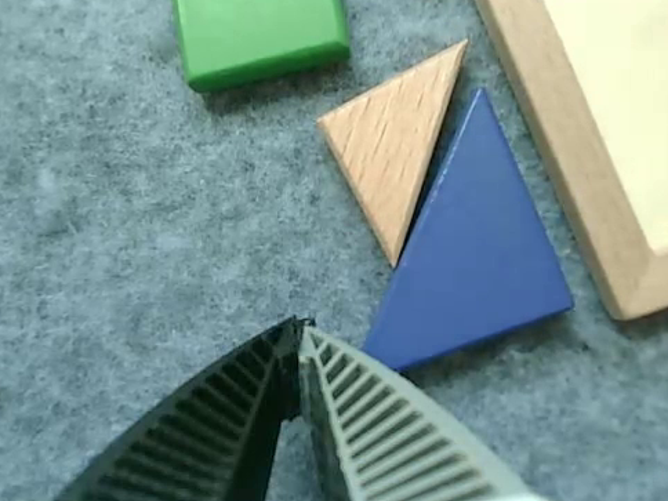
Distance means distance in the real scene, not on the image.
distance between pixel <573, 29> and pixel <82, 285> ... 11.7 cm
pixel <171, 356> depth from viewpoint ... 13.5 cm
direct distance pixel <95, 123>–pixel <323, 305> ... 6.5 cm
